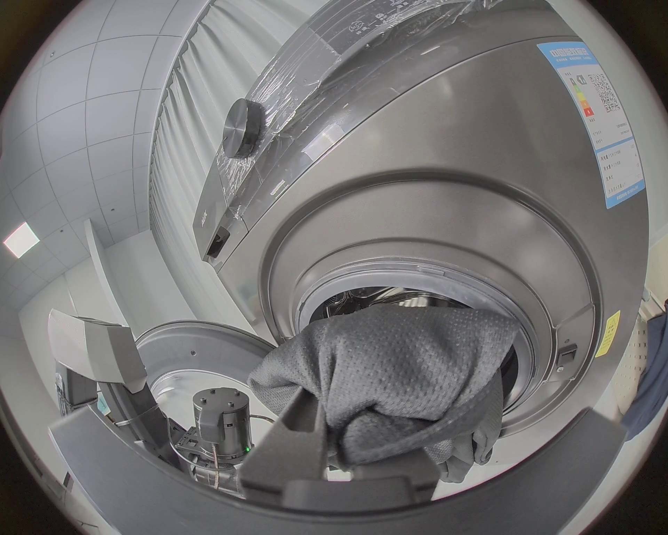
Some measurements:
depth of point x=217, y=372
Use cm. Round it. 25 centimeters
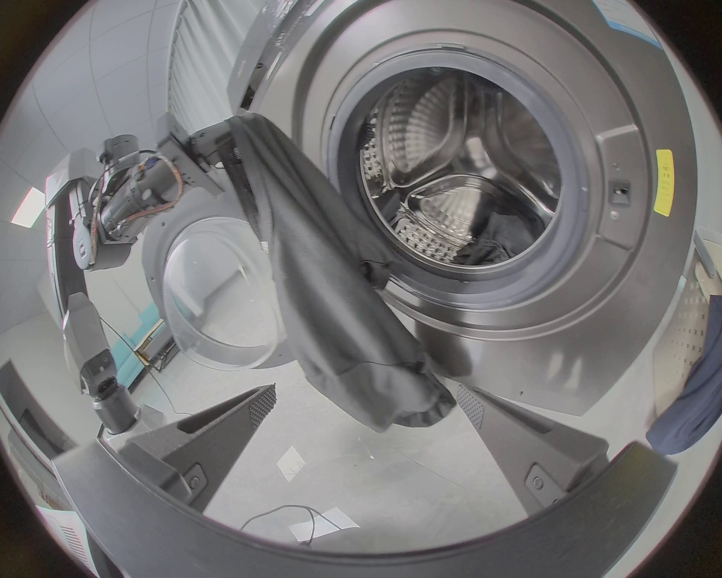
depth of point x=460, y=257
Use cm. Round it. 46 centimeters
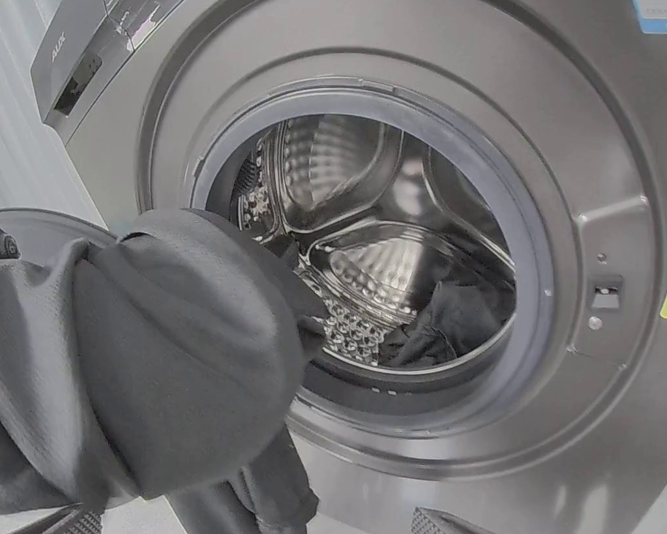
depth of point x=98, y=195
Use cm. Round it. 35 centimeters
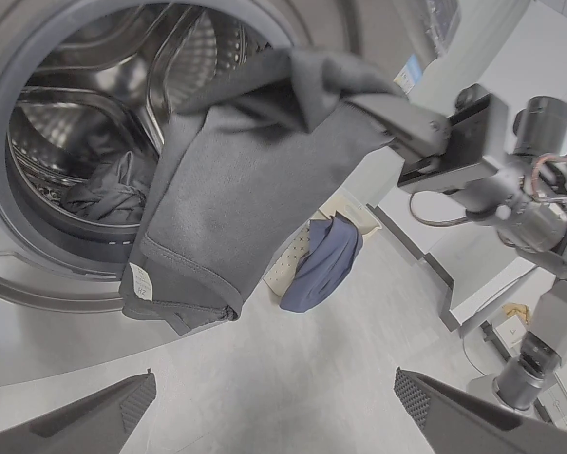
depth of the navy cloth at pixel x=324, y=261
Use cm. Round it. 71 centimeters
